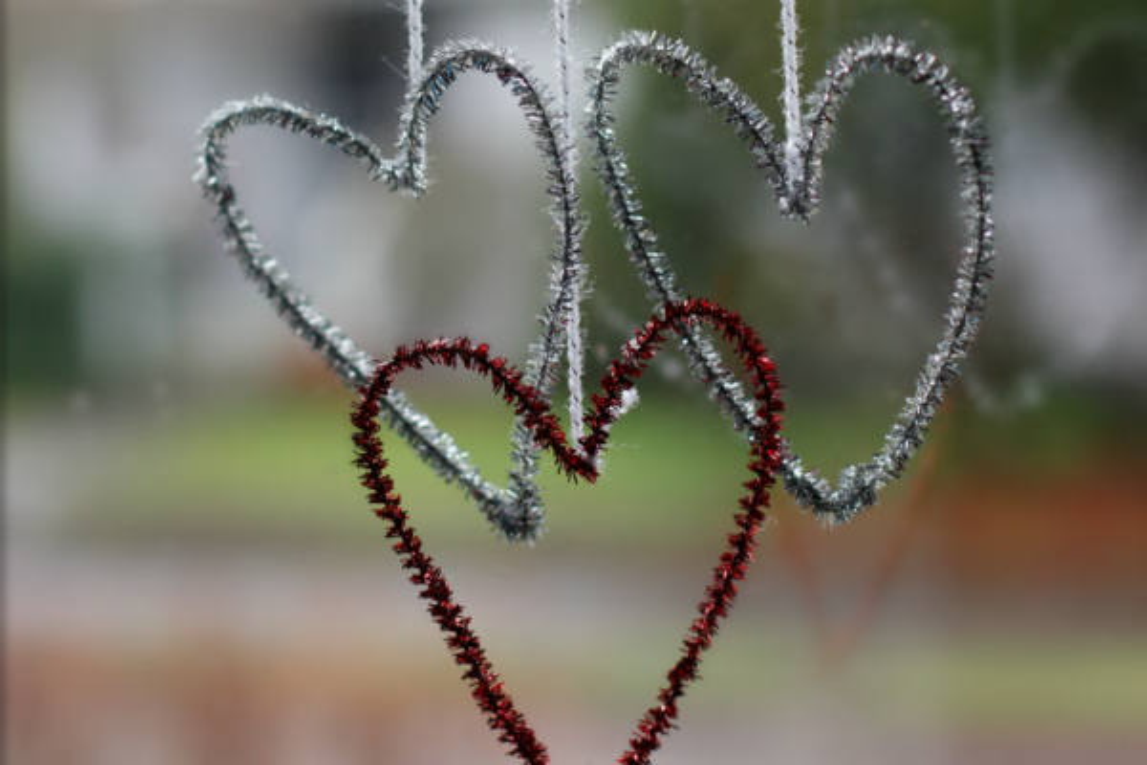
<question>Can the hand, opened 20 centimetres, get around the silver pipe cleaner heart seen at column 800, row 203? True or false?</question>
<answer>True.</answer>
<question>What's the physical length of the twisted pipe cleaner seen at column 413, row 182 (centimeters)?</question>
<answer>9.1</answer>
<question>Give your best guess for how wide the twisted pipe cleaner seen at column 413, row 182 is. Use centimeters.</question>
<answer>6.0</answer>
